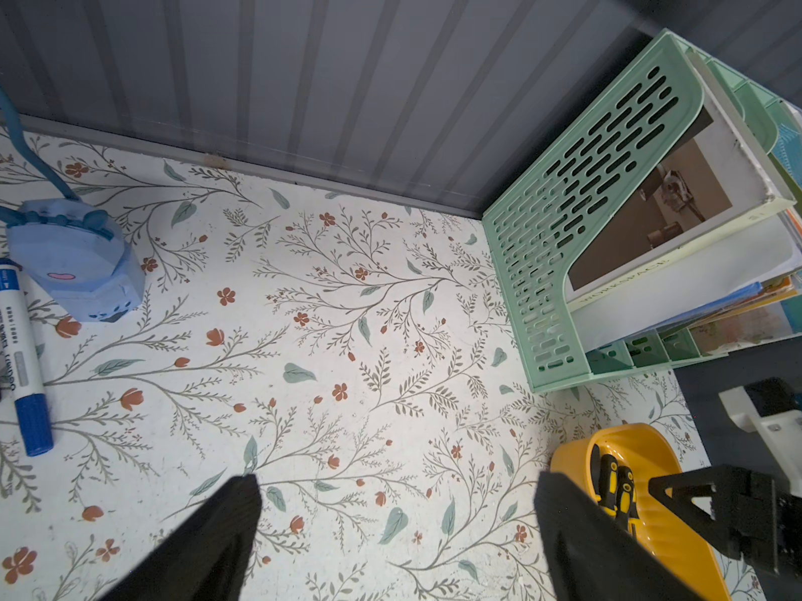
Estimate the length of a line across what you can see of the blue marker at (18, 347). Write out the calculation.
Real size ≈ 14.0 cm
Opposite edges: (1, 258), (39, 453)
Size in the image = √((39 - 1)² + (453 - 258)²) = 199 px
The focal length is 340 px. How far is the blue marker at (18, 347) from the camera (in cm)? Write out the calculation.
Distance from the camera = focal length × real size / size in the image = 340 × 14.0 / 199 = 23.9 cm
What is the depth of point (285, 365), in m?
0.322
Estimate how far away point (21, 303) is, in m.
0.249
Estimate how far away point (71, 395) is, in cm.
25.2
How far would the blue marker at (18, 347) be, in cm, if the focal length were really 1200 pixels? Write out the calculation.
Distance from the camera = focal length × real size / size in the image = 1200 × 14.0 / 199 = 84.4 cm
